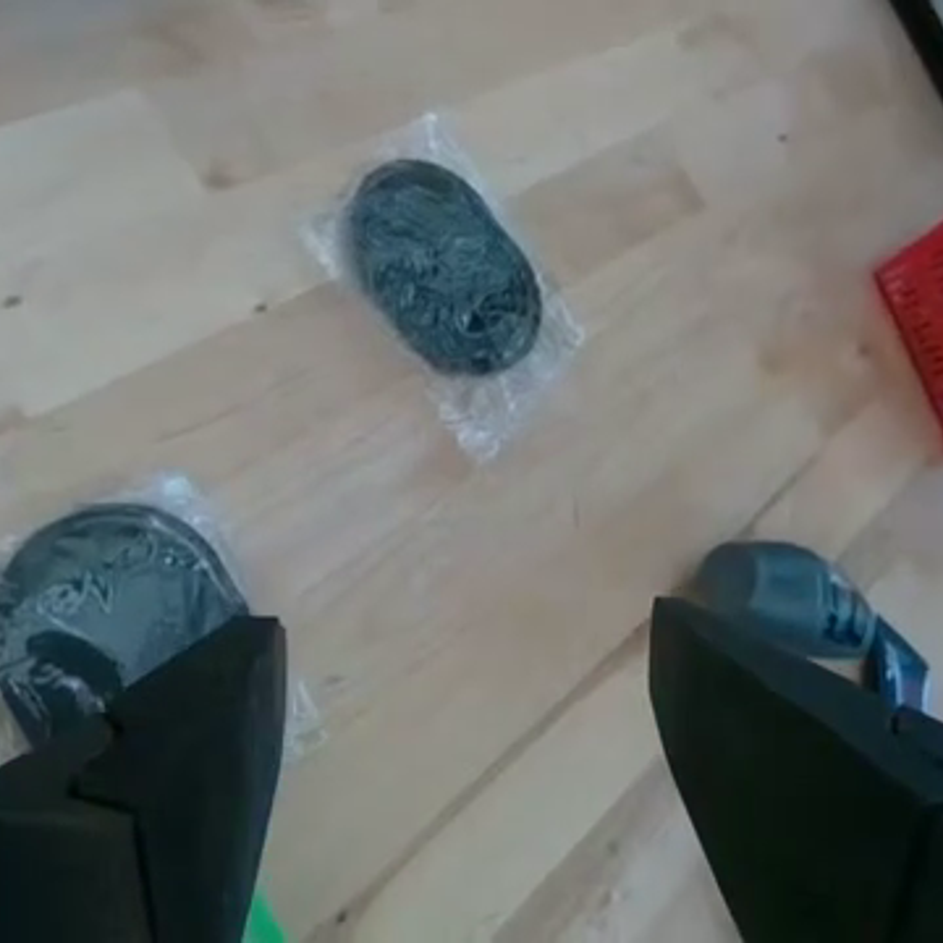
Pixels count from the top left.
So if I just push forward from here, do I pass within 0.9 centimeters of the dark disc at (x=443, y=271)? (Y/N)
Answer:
N
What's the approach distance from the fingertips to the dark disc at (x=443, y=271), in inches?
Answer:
10.2
